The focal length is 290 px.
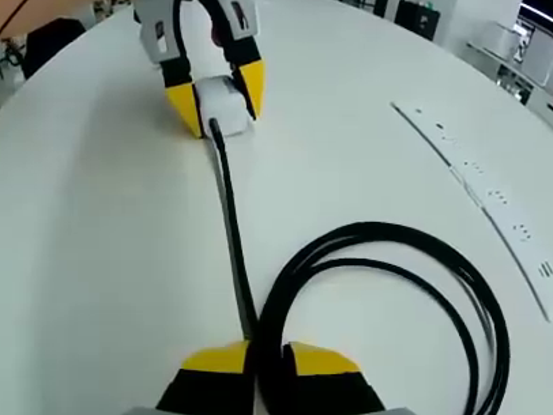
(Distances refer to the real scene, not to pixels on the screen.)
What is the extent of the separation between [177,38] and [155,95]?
0.12 metres

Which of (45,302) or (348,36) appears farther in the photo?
(348,36)

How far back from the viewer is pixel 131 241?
15.8cm

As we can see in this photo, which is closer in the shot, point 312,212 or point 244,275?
point 244,275

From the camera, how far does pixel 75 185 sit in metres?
0.18

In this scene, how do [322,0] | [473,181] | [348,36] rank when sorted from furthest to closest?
[322,0] → [348,36] → [473,181]

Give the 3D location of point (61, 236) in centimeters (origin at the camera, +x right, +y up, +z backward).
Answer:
(-14.3, -1.8, -15.2)

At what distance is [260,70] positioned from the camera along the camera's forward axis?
21.3 cm

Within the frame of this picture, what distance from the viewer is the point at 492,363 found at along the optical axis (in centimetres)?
11.9

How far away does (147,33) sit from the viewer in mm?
173

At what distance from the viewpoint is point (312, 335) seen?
13.2cm

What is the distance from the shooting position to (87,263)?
0.14 meters

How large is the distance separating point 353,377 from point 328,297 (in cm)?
6.8

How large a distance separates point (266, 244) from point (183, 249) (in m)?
0.05

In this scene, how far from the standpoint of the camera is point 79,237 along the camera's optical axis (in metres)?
0.15

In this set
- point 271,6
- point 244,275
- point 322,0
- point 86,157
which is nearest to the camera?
point 244,275

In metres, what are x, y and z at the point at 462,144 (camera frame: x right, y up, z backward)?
(0.220, 0.076, -0.284)

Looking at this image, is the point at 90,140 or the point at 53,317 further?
the point at 90,140

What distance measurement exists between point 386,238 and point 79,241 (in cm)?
19.9

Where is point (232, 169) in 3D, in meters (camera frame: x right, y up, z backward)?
(-0.032, 0.028, -0.210)

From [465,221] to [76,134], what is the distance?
364 mm

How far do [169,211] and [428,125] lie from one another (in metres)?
0.29

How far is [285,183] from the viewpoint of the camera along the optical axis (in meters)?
0.20
